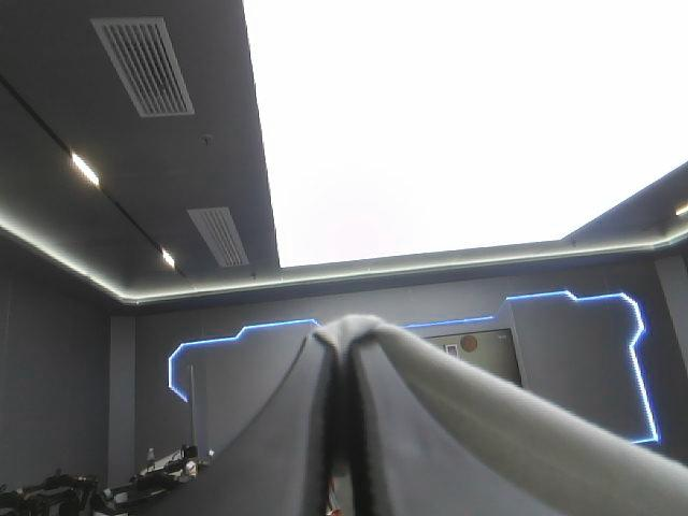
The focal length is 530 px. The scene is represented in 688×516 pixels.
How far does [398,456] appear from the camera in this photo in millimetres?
71

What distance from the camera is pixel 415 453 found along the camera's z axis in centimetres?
7.2

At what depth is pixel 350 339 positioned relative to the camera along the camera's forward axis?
11.3cm

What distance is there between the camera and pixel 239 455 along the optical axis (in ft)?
0.235

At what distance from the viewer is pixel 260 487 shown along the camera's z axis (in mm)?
63

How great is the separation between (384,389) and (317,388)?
0.037 feet

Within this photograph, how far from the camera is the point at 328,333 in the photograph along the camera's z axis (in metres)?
0.115

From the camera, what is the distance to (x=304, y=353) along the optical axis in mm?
104

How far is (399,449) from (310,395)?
0.066ft

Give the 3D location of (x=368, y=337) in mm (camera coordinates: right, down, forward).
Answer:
(6, 22, 113)

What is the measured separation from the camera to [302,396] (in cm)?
8.8

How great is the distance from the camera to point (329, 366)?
0.100m

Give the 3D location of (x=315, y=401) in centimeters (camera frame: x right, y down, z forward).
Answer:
(-0.4, 2.8, 8.7)

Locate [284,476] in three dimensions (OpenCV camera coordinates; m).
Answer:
(-0.007, 0.030, 0.066)
